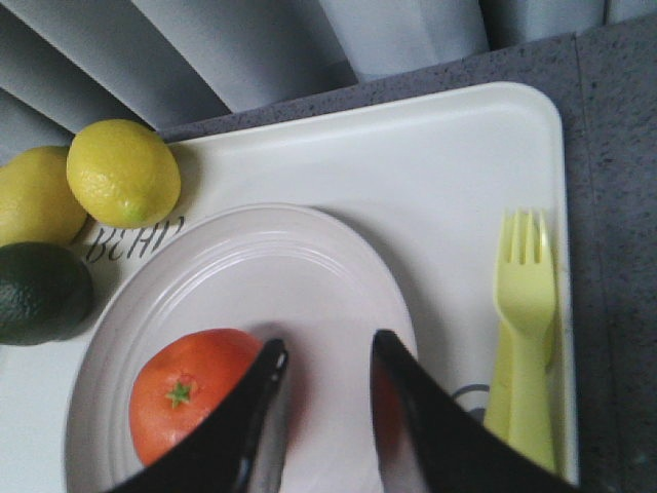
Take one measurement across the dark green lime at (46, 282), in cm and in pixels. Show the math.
Actual size ≈ 5.8 cm
Edges: (46, 243), (46, 340)
Size in the image = 340 - 243 = 97 px
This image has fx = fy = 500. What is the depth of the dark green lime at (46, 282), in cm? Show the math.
Depth = focal length * actual size / size in the image = 500 * 5.8 / 97 = 29.9 cm
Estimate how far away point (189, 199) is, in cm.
34.0
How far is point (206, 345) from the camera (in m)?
0.217
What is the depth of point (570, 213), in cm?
23.2
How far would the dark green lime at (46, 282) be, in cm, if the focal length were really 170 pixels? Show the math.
Depth = focal length * actual size / size in the image = 170 * 5.8 / 97 = 10.2 cm
